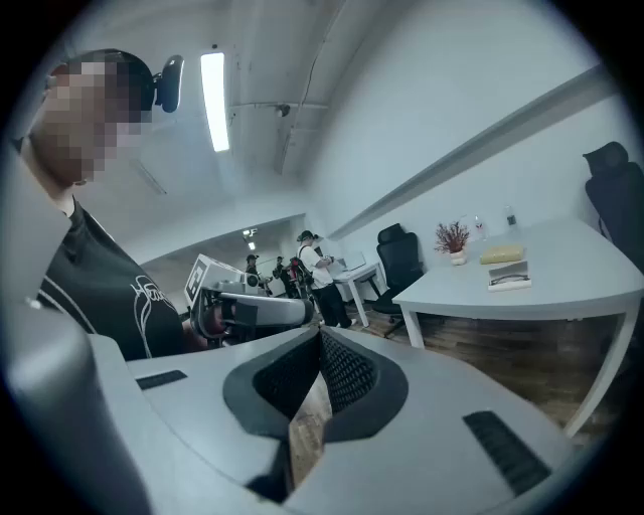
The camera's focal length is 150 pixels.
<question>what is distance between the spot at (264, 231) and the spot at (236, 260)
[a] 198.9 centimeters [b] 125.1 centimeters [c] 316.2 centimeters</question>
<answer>b</answer>
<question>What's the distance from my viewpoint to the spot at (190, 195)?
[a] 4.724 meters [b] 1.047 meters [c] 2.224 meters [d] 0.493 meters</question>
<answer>c</answer>
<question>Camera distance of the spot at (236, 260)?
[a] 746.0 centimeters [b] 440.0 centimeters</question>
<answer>b</answer>
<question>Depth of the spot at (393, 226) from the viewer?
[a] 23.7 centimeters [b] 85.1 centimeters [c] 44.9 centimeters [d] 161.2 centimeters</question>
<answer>d</answer>
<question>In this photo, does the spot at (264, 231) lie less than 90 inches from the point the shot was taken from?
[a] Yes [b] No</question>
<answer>b</answer>
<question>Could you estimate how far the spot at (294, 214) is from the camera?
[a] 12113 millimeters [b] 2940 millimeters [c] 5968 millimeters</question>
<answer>b</answer>
